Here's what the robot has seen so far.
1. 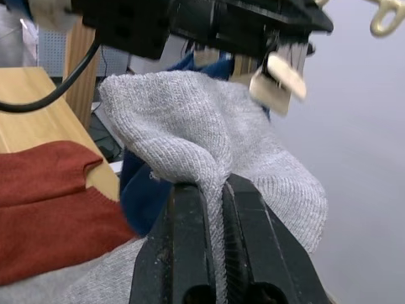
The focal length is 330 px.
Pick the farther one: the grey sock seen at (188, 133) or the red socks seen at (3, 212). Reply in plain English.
From the camera's viewpoint, the farther of the grey sock seen at (188, 133) and the red socks seen at (3, 212) is the red socks.
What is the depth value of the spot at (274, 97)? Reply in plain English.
The camera sees the spot at (274, 97) at a depth of 155 mm.
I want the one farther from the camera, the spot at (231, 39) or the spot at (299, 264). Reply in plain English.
Between the spot at (299, 264) and the spot at (231, 39), the one that lies farther from the camera is the spot at (231, 39).
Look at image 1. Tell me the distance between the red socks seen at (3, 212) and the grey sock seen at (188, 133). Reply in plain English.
The vector from the red socks seen at (3, 212) to the grey sock seen at (188, 133) has a length of 263 mm.
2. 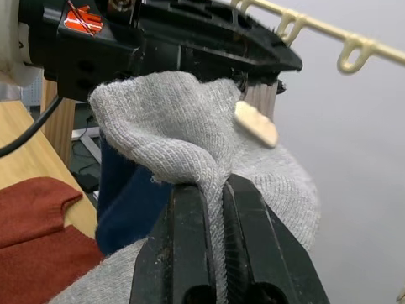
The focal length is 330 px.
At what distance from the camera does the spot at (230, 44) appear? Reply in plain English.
The spot at (230, 44) appears at a camera distance of 131 mm.
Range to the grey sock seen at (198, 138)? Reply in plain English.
The camera sees the grey sock seen at (198, 138) at a depth of 106 mm.
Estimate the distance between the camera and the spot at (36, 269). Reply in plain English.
The distance from the camera to the spot at (36, 269) is 290 mm.
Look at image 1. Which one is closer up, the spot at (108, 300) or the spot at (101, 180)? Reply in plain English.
Of the spot at (101, 180) and the spot at (108, 300), the one nearer the lens is the spot at (108, 300).
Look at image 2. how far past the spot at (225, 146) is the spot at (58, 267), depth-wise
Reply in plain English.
Behind the spot at (225, 146), at a greater camera distance, sits the spot at (58, 267), by 191 mm.
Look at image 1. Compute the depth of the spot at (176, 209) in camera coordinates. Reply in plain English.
Relative to the camera, the spot at (176, 209) sits at a depth of 76 mm.
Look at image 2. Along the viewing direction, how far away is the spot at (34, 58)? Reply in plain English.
The camera is separated from the spot at (34, 58) by 120 mm.
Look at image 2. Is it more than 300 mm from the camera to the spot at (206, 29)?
no
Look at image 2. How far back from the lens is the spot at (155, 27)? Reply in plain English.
From the lens, the spot at (155, 27) is about 119 mm away.
